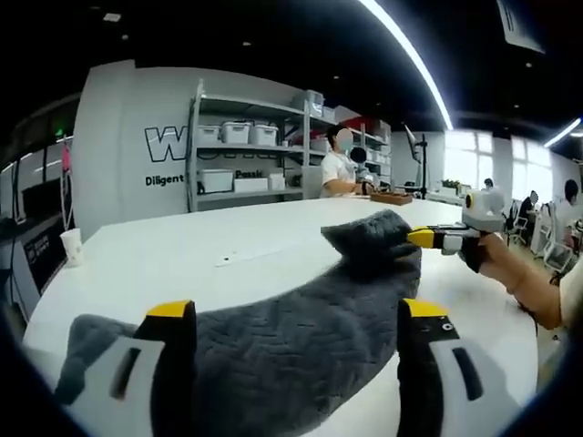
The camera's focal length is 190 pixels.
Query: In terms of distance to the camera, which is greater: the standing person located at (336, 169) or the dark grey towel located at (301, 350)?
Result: The standing person.
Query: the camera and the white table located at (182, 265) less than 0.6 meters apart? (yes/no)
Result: Yes.
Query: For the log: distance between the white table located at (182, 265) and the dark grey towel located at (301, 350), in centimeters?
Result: Around 30.3 centimeters.
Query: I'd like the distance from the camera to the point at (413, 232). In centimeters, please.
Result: Around 26.9 centimeters.
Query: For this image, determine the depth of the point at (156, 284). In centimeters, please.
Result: Around 25.6 centimeters.
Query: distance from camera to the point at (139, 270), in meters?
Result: Around 0.286 meters.
